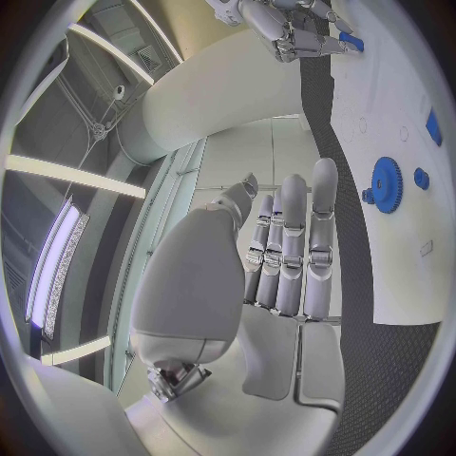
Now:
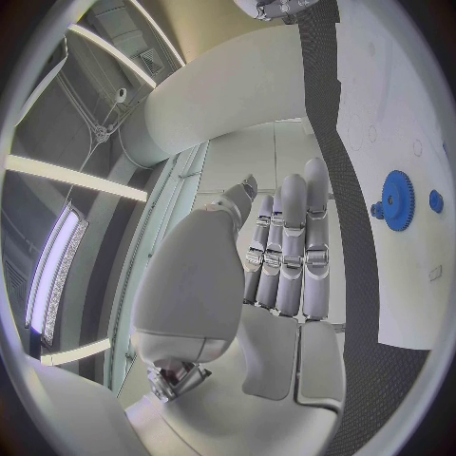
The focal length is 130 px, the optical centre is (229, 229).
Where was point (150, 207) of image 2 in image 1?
[148, 204]
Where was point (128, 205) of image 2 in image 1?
[127, 202]
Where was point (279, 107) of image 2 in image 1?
[277, 104]
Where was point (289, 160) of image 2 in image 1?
[286, 155]
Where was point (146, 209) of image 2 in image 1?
[144, 206]
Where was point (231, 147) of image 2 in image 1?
[229, 144]
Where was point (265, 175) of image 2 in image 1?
[263, 170]
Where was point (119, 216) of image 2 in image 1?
[117, 213]
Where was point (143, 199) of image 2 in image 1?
[142, 196]
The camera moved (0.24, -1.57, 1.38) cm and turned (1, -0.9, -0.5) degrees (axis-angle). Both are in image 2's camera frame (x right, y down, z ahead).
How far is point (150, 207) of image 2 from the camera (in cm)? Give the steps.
In image 1: (148, 204)
Lens distortion: too large to triangulate
Estimated depth ~ 150.8 cm
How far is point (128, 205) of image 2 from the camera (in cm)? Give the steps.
In image 1: (127, 202)
Lens distortion: too large to triangulate
Estimated depth ~ 132.6 cm
